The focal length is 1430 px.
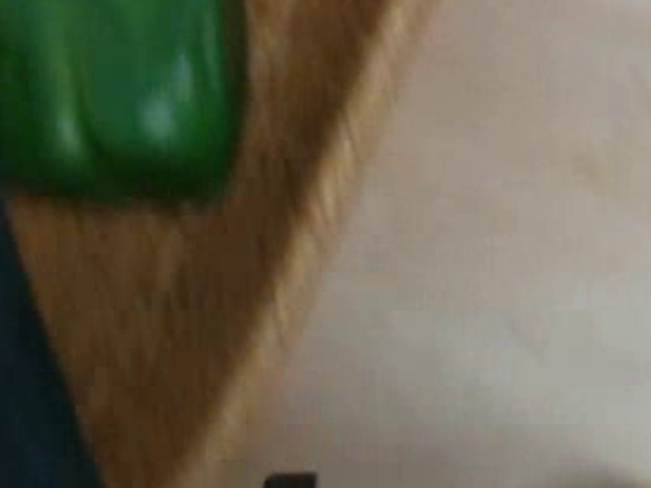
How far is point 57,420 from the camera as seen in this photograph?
0.980 feet

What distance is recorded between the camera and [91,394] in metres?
0.383

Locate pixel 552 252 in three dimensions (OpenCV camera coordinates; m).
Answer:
(0.066, 0.002, 0.413)

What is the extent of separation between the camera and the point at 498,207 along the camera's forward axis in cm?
41.8

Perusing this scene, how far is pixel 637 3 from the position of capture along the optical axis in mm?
434

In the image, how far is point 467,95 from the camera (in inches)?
16.90

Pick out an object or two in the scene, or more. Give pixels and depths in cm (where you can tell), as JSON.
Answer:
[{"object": "pepper", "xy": [105, 27], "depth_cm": 34.5}, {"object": "basket", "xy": [325, 254]}]

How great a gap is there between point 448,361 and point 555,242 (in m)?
0.047

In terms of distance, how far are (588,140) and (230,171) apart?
0.382 feet

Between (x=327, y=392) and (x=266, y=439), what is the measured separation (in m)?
0.022

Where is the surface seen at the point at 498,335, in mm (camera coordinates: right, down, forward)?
(49, 26, 407)

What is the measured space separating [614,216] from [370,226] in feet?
0.233

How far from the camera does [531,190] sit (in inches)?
16.48

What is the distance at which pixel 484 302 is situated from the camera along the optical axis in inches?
16.13

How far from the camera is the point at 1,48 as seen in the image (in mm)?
347
